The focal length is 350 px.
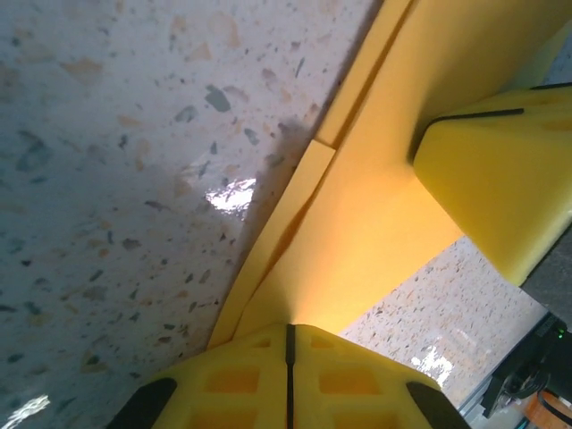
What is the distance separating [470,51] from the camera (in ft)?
0.296

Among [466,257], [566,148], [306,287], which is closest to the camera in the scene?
[566,148]

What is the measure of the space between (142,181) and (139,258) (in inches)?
0.55

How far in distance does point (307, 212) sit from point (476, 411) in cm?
37.4

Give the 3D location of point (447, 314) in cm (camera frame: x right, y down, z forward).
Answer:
(7.9, 4.9, 17.0)

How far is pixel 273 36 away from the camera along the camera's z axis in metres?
0.059

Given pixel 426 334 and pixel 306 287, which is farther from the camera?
pixel 426 334

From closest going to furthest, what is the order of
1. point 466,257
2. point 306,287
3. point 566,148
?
1. point 566,148
2. point 306,287
3. point 466,257

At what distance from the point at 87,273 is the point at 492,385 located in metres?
0.383

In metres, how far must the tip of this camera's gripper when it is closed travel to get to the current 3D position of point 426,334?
0.099

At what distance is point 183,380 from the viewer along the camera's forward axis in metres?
0.063

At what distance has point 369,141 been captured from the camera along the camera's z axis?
3.22 inches

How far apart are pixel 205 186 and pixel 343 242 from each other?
1.73 inches

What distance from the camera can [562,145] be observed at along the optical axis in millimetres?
65

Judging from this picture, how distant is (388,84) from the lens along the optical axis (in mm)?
77

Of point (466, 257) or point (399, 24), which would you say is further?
point (466, 257)

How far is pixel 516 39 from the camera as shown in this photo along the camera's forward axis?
0.102 meters

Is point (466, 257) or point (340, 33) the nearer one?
point (340, 33)

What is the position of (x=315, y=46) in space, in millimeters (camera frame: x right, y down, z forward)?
(5, -31, 64)

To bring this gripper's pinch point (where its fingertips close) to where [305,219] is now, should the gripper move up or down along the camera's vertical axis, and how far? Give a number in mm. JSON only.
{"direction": "up", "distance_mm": 33}

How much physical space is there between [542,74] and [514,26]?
3.9 cm

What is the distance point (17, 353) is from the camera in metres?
0.054

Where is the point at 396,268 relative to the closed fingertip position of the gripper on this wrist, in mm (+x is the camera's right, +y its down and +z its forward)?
(36, -16, 24)

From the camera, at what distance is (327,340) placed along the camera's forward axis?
0.079m

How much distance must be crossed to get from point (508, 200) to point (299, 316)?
5.7 centimetres

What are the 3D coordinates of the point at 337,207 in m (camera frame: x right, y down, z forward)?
(0.012, -0.002, 0.085)

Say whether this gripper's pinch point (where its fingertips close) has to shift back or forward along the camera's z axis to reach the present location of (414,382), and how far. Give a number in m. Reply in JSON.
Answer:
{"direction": "back", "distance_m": 0.031}
